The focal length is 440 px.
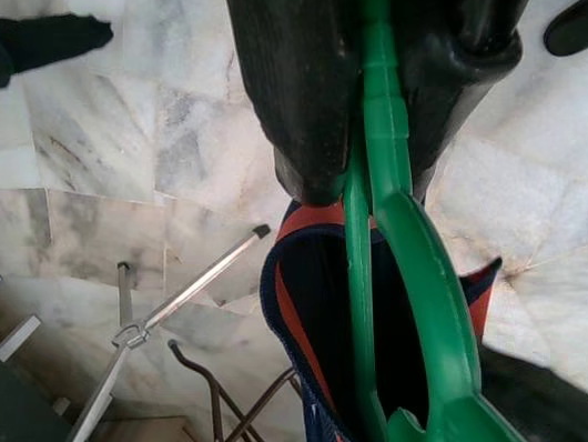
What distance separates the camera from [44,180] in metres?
1.11

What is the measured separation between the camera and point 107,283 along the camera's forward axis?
4.167 ft

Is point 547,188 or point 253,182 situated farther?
point 253,182

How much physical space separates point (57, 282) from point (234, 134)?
79.3 centimetres

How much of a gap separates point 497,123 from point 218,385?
90.0 centimetres

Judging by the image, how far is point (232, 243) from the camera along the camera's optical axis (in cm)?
108.4

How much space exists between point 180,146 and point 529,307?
2.849 ft

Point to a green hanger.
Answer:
(412, 328)

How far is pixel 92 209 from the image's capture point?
1.13 meters

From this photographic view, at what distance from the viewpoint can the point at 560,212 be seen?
0.85 m

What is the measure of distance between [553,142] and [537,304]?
401 mm

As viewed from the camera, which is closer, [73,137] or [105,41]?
[105,41]

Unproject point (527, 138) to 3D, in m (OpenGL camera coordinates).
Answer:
(0.419, 0.148, -0.787)

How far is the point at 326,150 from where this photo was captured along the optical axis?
0.224ft

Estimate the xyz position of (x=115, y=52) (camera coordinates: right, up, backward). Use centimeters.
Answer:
(-35.5, 33.5, -89.2)

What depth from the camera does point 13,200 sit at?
1.18 meters

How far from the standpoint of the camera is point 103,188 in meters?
1.08
